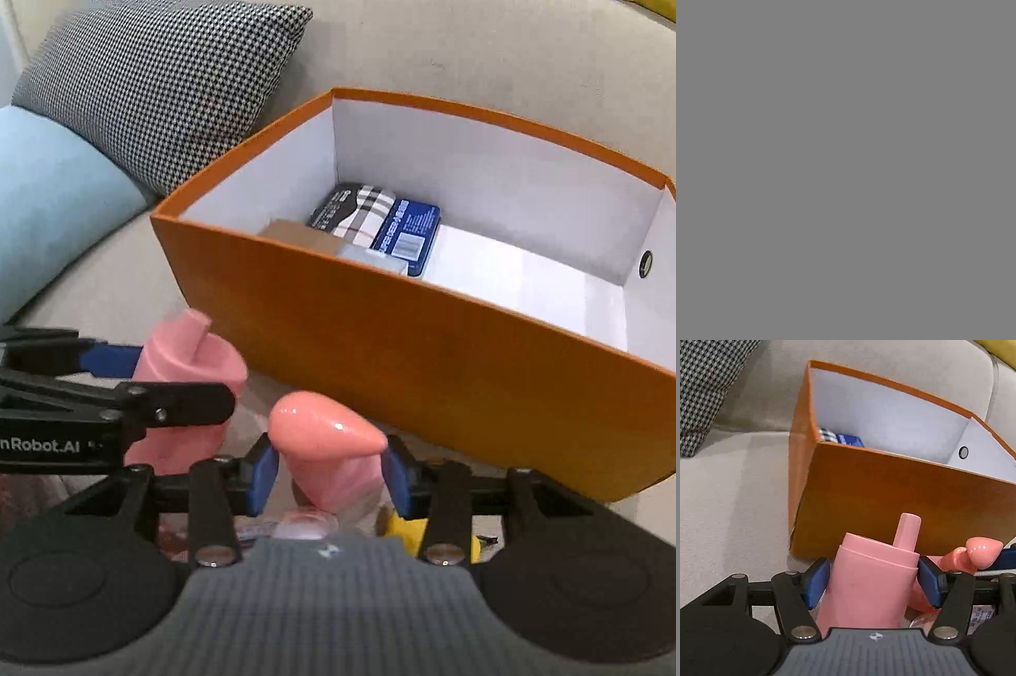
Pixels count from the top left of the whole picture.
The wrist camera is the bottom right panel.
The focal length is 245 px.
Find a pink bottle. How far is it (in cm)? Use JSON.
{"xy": [865, 586], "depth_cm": 11.8}
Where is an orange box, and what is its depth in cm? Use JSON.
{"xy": [907, 498], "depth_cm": 18.6}
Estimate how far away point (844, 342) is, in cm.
31.5
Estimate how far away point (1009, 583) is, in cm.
8.2
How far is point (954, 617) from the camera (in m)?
0.07
